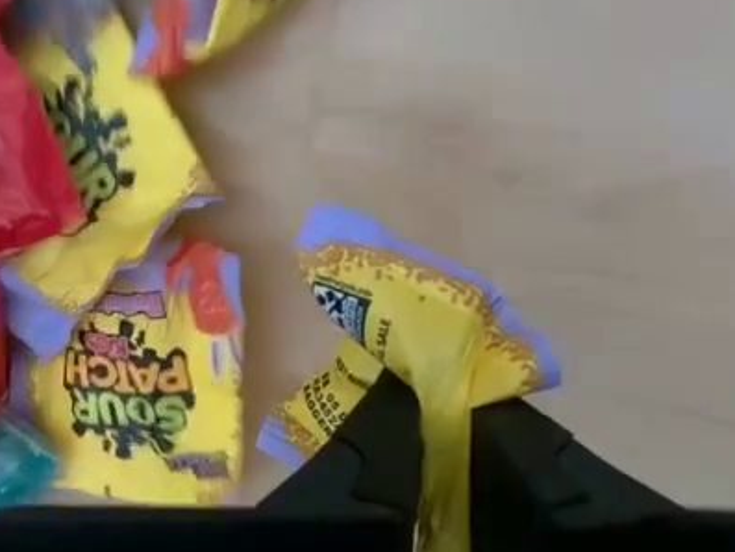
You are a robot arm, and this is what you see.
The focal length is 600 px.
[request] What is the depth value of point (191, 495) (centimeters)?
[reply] It's 17.0 cm away.
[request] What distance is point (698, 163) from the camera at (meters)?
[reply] That's 0.149 m.
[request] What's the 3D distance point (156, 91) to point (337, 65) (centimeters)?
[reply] roughly 4.5 cm
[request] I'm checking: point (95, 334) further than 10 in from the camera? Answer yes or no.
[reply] no
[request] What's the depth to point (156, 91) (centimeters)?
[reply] Close to 14.5 cm.
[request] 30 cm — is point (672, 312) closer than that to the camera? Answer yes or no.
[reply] yes
